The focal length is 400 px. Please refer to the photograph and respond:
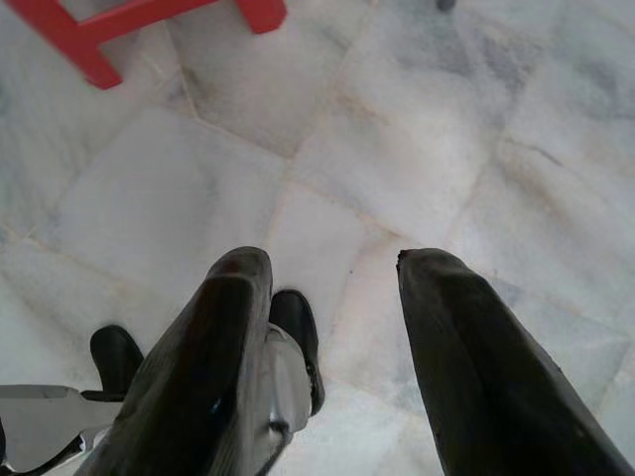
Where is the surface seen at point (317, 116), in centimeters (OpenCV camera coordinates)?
(0.4, -18.4, 63.7)

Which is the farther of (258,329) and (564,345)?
(564,345)

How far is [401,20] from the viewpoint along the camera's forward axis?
0.634 m

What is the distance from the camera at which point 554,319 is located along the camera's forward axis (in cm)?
62.7

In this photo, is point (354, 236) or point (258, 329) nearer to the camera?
point (258, 329)

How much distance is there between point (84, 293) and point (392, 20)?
663 mm

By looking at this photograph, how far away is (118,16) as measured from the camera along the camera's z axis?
1.694 ft

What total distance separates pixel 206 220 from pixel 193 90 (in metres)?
0.211

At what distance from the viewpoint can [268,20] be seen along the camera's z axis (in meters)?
0.614

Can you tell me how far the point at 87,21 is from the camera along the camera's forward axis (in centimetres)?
51.5

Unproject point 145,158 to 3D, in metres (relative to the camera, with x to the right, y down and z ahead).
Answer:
(-0.275, -0.120, 0.648)

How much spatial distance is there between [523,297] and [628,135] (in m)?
0.302

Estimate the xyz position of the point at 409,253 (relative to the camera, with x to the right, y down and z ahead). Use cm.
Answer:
(2.2, 0.5, 9.6)

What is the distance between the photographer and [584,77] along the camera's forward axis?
62.6 cm

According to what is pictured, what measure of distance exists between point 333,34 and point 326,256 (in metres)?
0.355

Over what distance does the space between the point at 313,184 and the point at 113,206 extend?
1.069 feet

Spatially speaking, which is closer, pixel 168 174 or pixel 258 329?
pixel 258 329

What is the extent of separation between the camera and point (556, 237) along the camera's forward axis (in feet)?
2.060

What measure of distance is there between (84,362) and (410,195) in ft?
1.942

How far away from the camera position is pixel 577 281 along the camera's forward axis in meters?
0.627

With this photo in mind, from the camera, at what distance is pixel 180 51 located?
2.121ft
